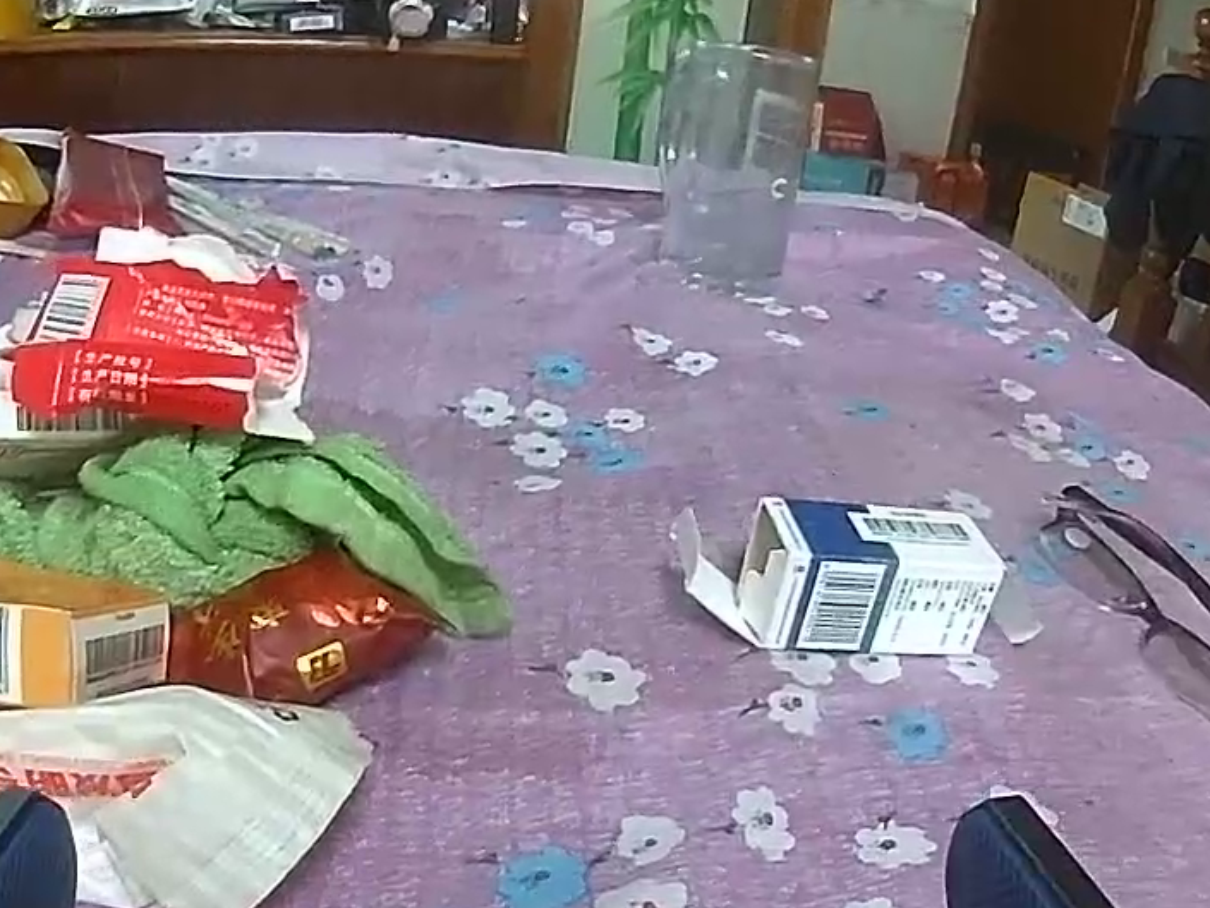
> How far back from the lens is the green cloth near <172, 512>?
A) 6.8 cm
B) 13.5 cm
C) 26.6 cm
C
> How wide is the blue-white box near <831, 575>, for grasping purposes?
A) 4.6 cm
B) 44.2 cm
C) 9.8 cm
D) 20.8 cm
A
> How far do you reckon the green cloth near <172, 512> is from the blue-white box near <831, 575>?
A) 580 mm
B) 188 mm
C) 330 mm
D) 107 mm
B
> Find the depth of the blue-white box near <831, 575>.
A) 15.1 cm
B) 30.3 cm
B
